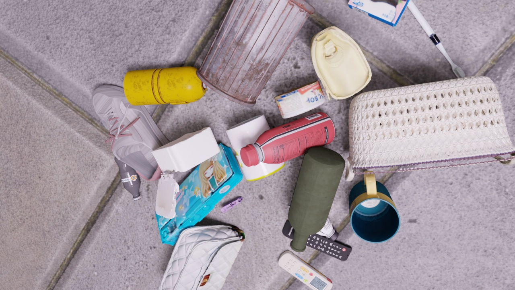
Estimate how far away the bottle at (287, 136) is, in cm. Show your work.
Opposite edges: (241, 157), (334, 125)
True size: about 17.4 cm
Size in pixels = sqrt((334 - 241)^2 + (157 - 125)^2) = 98 px
Focal length: about 370 px
Distance = focal length * true size / size in pixels = 370 * 17.4 / 98 = 65.7 cm
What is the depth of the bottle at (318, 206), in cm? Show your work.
Opposite edges: (328, 148), (296, 251)
True size: about 19.6 cm
Size in pixels = sqrt((328 - 296)^2 + (251 - 148)^2) = 108 px
Distance = focal length * true size / size in pixels = 370 * 19.6 / 108 = 67.1 cm
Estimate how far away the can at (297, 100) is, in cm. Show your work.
Opposite edges: (278, 108), (324, 91)
True size: about 8.7 cm
Size in pixels = sqrt((324 - 278)^2 + (108 - 91)^2) = 49 px
Distance = focal length * true size / size in pixels = 370 * 8.7 / 49 = 65.7 cm
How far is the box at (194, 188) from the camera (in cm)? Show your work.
Opposite edges: (235, 156), (159, 233)
True size: about 22.2 cm
Size in pixels = sqrt((235 - 159)^2 + (233 - 156)^2) = 108 px
Distance = focal length * true size / size in pixels = 370 * 22.2 / 108 = 76.1 cm
